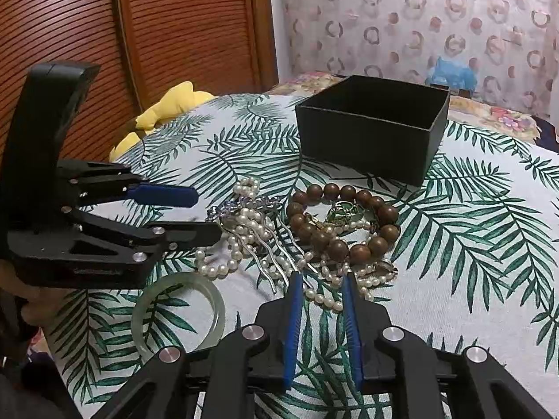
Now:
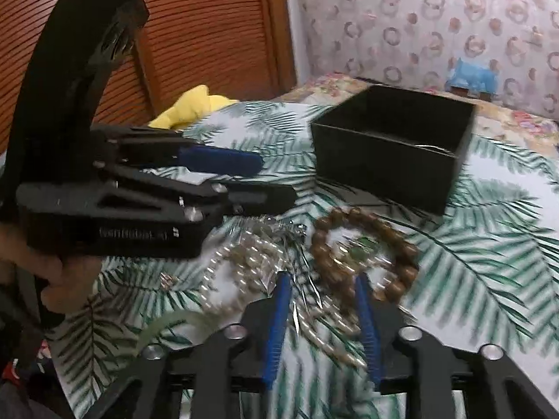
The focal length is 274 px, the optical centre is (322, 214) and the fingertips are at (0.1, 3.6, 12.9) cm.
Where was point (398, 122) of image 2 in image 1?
[377, 107]
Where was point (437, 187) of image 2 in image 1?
[413, 162]
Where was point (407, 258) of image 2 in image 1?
[388, 220]
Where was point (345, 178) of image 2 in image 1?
[328, 156]
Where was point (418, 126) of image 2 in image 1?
[396, 110]
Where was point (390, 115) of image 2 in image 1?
[370, 101]
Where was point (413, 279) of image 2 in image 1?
[393, 238]
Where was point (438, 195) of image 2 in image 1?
[415, 169]
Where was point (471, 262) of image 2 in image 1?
[447, 224]
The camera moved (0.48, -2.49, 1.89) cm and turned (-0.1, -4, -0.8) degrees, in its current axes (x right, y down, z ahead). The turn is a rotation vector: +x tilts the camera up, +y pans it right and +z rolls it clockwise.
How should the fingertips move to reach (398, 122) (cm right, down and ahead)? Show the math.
In image 1: (377, 107)
Lens distortion: too large to triangulate
Depth by eye ≈ 29.8 cm
Right of the camera ≈ 8.8 cm
Down from the camera ≈ -10.7 cm
Offset = (right, down, depth) - fingertips = (8.8, -10.7, 29.8) - (0.1, 3.6, 12.9) = (8.7, -14.3, 16.9) cm
Between the fingers? no
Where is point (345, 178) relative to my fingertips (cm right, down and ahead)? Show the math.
In image 1: (328, 156)
Lens distortion: small
Without the rotation = (328, 156) rotated by (0.1, 4, 0.8) degrees = (348, 155)
Disparity in y = 155 - 178 = -23 px
Pixels from centre = 155 - 214 = -59 px
Depth = (focal length * move down - pixels from centre * move ahead) / disparity = (274 * (-2.49) - (-59) * 1.89) / (-23) = (-682.26 - (-111.51)) / (-23) = -570.75 / (-23) = 24.8 cm
Right of the camera = (x - centre x) * depth / focal length = (345 - 322) * 24.8 / 274 = 2.1 cm
Down from the camera = (y - centre y) * depth / focal length = (178 - 214) * 24.8 / 274 = -3.3 cm
Offset = (right, down, depth) - fingertips = (2.1, -3.3, 24.8) - (0.1, 3.6, 12.9) = (2.0, -6.9, 11.9) cm
Between the fingers? no
